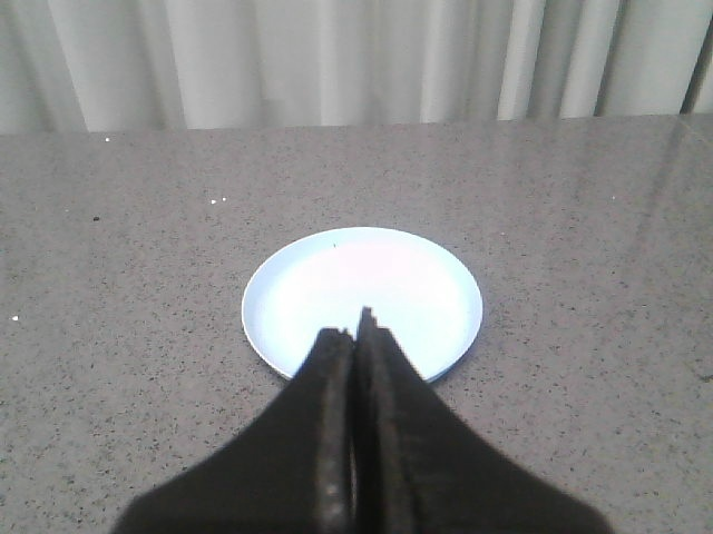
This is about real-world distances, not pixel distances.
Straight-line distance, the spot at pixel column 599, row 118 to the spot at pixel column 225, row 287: 53.6 centimeters.
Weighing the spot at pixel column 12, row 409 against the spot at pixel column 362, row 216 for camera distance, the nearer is the spot at pixel column 12, row 409.
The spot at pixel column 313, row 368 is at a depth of 9.8 centimeters.
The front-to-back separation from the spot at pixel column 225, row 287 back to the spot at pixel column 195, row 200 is 11.0 centimeters.
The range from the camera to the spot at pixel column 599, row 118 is 71.7 centimeters.
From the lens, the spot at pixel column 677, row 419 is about 34.9 centimeters away.
